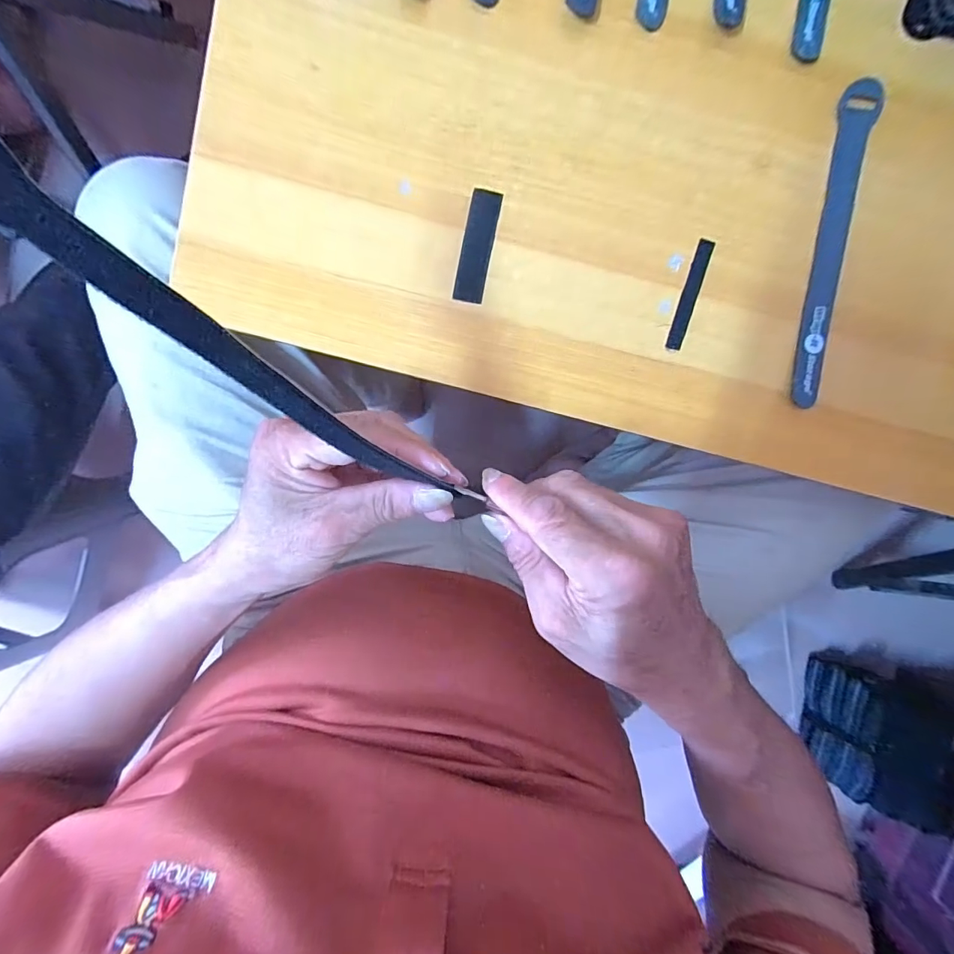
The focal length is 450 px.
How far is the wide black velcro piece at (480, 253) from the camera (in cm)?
29.3
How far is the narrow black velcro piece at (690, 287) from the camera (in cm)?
29.9
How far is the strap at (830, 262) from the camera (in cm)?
29.2
